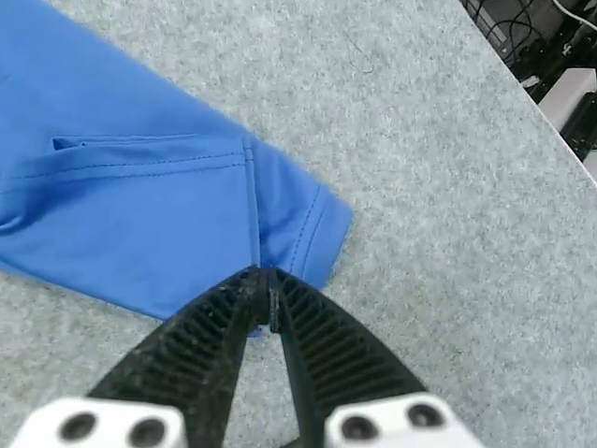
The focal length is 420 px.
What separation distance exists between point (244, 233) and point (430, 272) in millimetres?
127

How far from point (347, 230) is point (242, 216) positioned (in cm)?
6.3

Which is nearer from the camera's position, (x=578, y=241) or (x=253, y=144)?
(x=253, y=144)

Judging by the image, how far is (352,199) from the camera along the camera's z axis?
25.6 cm

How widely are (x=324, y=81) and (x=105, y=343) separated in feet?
0.62

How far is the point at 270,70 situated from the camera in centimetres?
24.4

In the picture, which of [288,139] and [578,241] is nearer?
[288,139]

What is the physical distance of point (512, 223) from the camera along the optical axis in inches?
11.33

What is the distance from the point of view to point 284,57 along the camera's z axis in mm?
246

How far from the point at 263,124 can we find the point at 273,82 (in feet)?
0.08

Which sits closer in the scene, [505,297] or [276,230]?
[276,230]

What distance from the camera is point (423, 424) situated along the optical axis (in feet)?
0.26

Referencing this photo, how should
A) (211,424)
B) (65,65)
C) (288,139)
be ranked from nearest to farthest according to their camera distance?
(211,424) < (65,65) < (288,139)

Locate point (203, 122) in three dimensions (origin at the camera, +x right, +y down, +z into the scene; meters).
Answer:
(-0.049, -0.053, 0.219)

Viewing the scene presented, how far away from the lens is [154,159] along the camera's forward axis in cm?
21.1

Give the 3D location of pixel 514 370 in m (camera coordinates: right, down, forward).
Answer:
(0.143, 0.098, 0.287)

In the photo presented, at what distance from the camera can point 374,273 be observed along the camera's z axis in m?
0.26

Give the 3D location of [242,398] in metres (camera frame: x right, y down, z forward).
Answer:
(-0.031, 0.096, 0.236)

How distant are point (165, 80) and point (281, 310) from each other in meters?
0.15

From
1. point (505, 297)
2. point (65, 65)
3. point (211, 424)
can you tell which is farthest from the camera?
point (505, 297)

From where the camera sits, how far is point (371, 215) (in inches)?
10.22

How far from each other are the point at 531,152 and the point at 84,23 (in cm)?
28.4

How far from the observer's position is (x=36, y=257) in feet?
0.65
